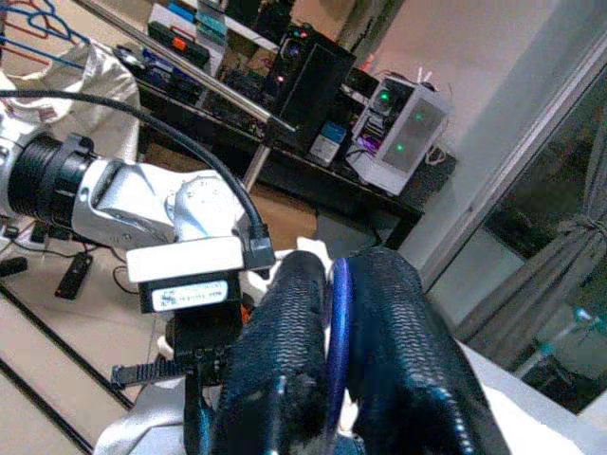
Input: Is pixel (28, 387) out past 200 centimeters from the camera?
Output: no
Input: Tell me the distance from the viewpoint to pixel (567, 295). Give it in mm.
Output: around 1238 millimeters
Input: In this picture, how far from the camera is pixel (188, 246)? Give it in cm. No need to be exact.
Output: around 17 centimeters
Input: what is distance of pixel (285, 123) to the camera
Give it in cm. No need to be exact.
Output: around 71 centimeters
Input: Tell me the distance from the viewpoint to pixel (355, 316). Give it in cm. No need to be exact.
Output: around 7 centimeters
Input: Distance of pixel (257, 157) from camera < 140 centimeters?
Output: yes
